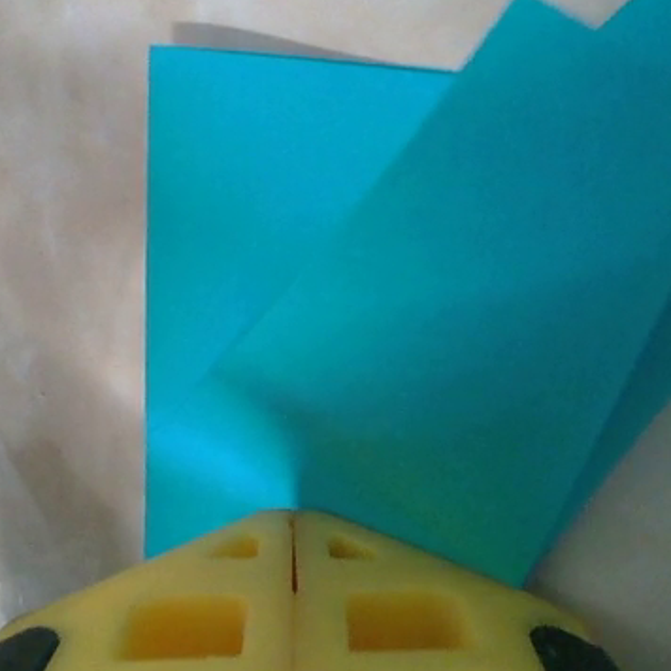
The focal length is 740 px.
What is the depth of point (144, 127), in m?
0.107
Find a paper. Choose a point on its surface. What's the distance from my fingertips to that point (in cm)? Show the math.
Where the fingertips would meet: pixel (291, 550), depth ≈ 9.3 cm
Paper: pixel (419, 270), depth ≈ 8.2 cm
Forward = object depth - fingertip depth = 8.2 - 9.3 = -1.1 cm
Right of the fingertips ≈ 1.4 cm
Down from the fingertips ≈ -3.5 cm
Distance = √(forward² + right² + down²) = √((-1.1)² + 1.4² + (-3.5)²) = 3.9 cm
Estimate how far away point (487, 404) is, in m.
0.077
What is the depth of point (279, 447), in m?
0.099
